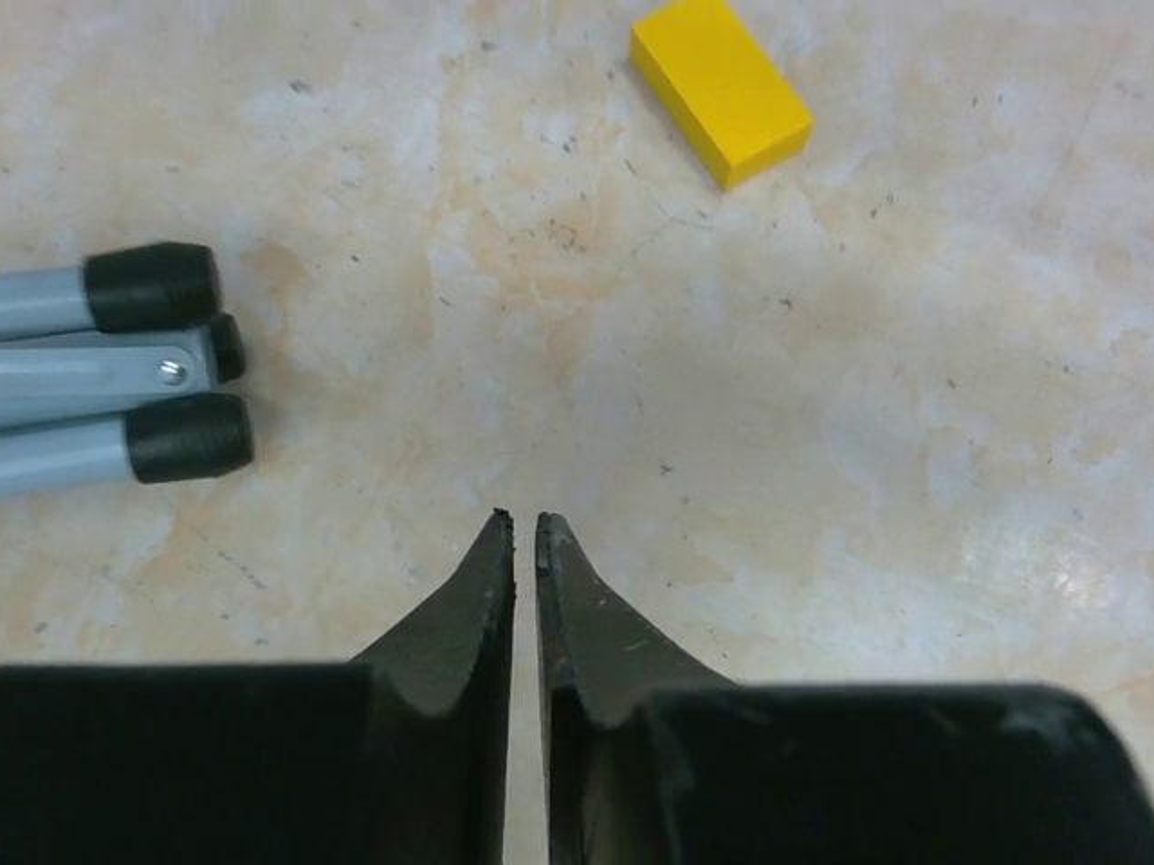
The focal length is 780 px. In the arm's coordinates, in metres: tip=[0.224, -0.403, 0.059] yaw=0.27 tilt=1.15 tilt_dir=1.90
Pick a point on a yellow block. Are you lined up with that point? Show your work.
Yellow block: at (720, 87)
Where the gripper would land if lowered vertically: (549, 558)
Offset right in the image ≈ 0.046 m
Offset up in the image ≈ 0.117 m
Image right, in the arm's axes = (cos(yaw), sin(yaw)) = (cos(0.27), sin(0.27)) = (0.964, 0.267)
Image up, in the arm's axes = (-sin(yaw), cos(yaw)) = (-0.267, 0.964)
Move = offset right * image right + offset up * image up = 0.046 * (0.964, 0.267) + 0.117 * (-0.267, 0.964) = (0.013, 0.125) m
New position = tip + move = (0.224, -0.403) + (0.013, 0.125) = (0.237, -0.278) m
Distance to move = sqrt(0.013^2 + 0.125^2) = 0.126 m
Lined up (within 0.02 m)? 0.126 >= 0.02, so no
